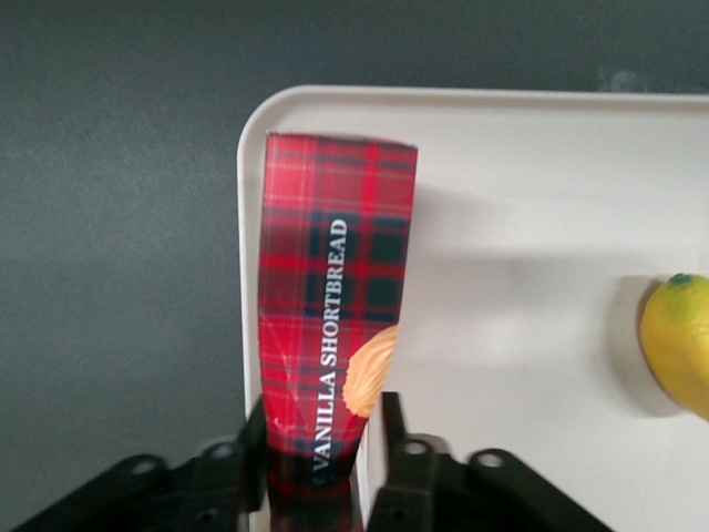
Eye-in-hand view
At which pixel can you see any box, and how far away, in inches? x=332, y=267, 4 inches
